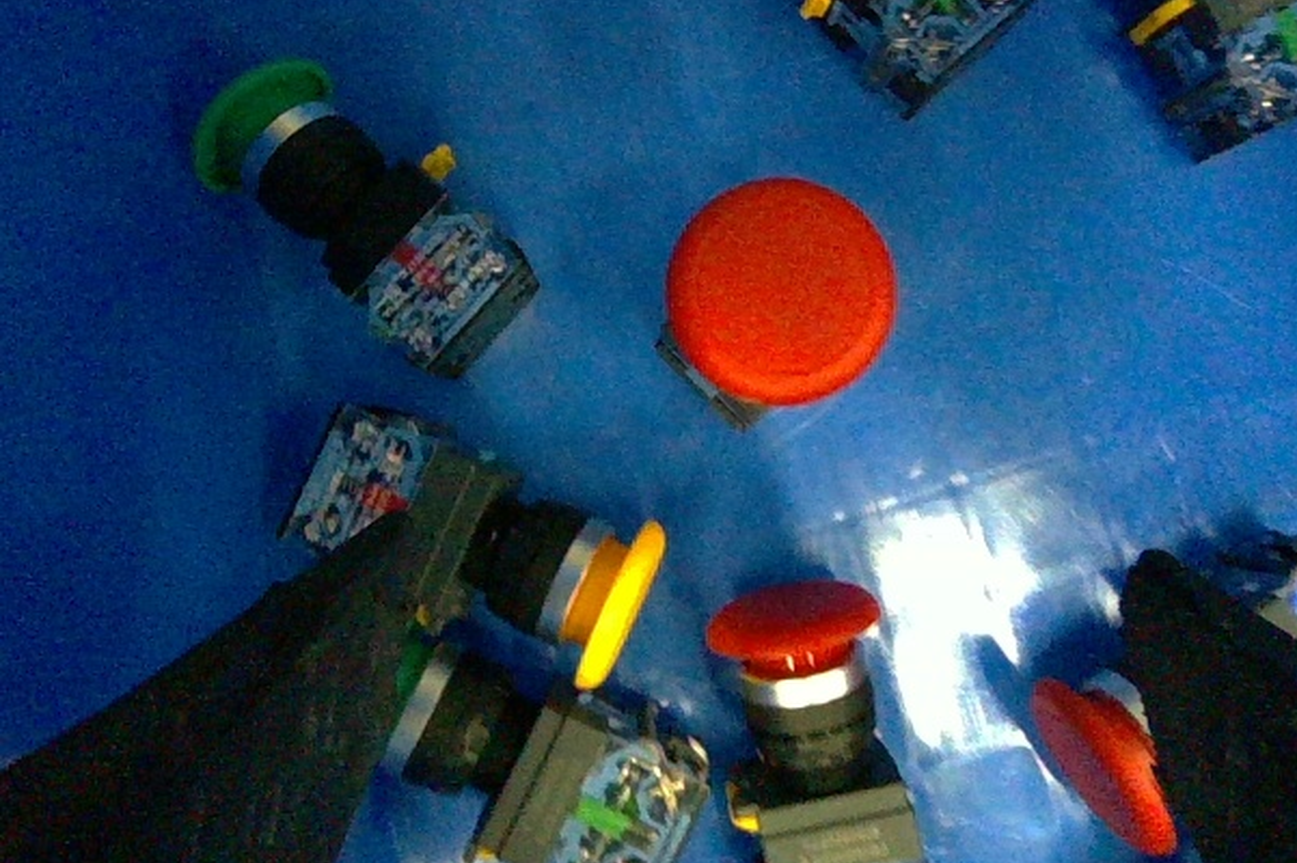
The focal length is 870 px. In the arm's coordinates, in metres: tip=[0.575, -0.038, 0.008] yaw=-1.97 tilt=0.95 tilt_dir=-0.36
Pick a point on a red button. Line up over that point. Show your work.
Red button: at (788, 628)
Going straight down, the gripper lands at: (741, 633)
Gap right in the image: about 0.009 m
Gap up in the image: about 0.002 m
Image right, in the arm's axes = (cos(yaw), sin(yaw)) = (cos(-1.97), sin(-1.97)) = (-0.389, -0.921)
Image up, in the arm's axes = (-sin(yaw), cos(yaw)) = (0.921, -0.389)
Move = gap right * image right + gap up * image up = 0.009 * (-0.389, -0.921) + 0.002 * (0.921, -0.389) = (-0.002, -0.009) m
Target = tip + move = (0.575, -0.038) + (-0.002, -0.009) = (0.573, -0.047) m
Length of the move = sqrt((-0.002)^2 + (-0.009)^2) = 0.009 m
Already lined up (within 0.02 m)? 0.009 < 0.02, so yes
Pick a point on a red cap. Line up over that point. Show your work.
Red cap: at (780, 277)
Going straight down, the gripper lands at: (741, 633)
Gap right in the image: about 0.004 m
Gap up in the image: about 0.047 m
Image right, in the arm's axes = (cos(yaw), sin(yaw)) = (cos(-1.97), sin(-1.97)) = (-0.389, -0.921)
Image up, in the arm's axes = (-sin(yaw), cos(yaw)) = (0.921, -0.389)
Move = gap right * image right + gap up * image up = 0.004 * (-0.389, -0.921) + 0.047 * (0.921, -0.389) = (0.042, -0.022) m
Target = tip + move = (0.575, -0.038) + (0.042, -0.022) = (0.617, -0.060) m
Length of the move = sqrt(0.042^2 + (-0.022)^2) = 0.047 m
Already lined up (within 0.02 m)? 0.047 >= 0.02, so no
